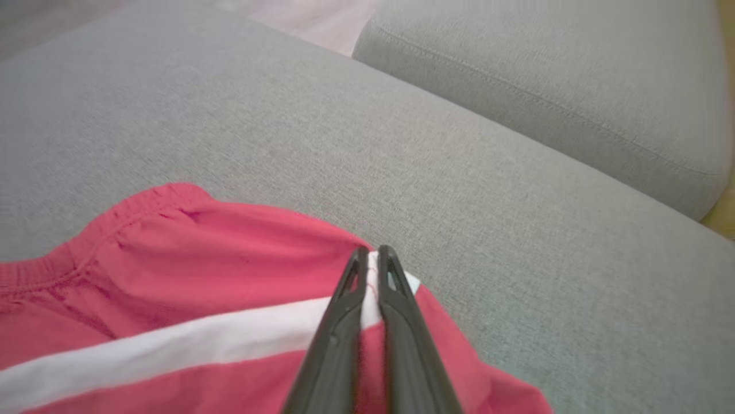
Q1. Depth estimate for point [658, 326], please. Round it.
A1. About 0.17 m.

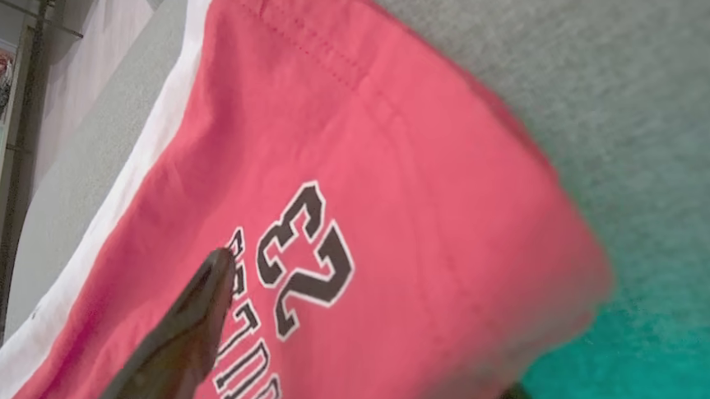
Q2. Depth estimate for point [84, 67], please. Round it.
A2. About 1.69 m.

